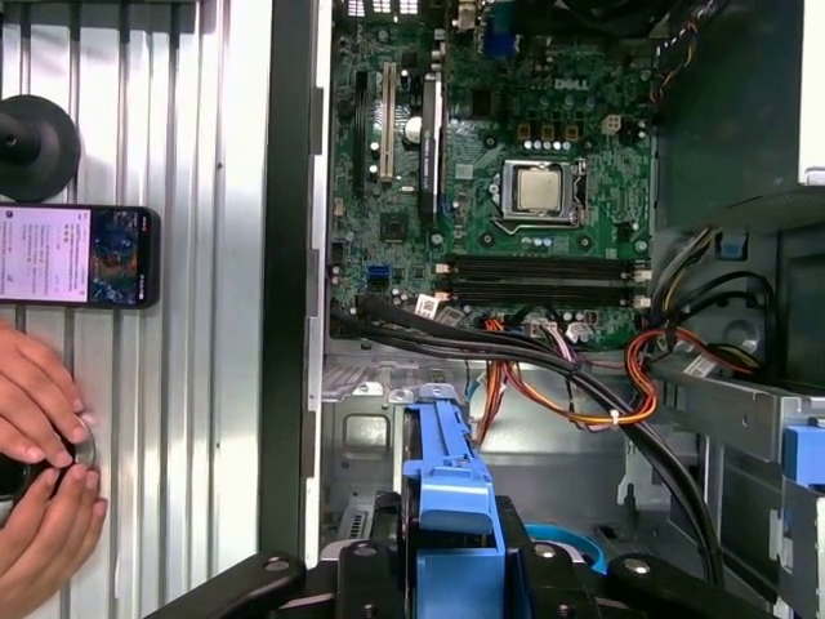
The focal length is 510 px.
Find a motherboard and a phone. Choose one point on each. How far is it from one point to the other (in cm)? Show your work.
Motherboard: pixel (491, 173), depth ≈ 38.8 cm
Phone: pixel (70, 254), depth ≈ 39.2 cm
Gap in the image plane ≈ 33.2 cm
Depth gap = 39.2 − 38.8 = 0.4 cm
Straight-line distance = √(gap in the image plane² + depth gap²) = √(33.2² + 0.4²) = 33.2 cm
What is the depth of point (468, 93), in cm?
38.7
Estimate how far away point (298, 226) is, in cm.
23.3
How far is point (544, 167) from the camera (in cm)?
38.4
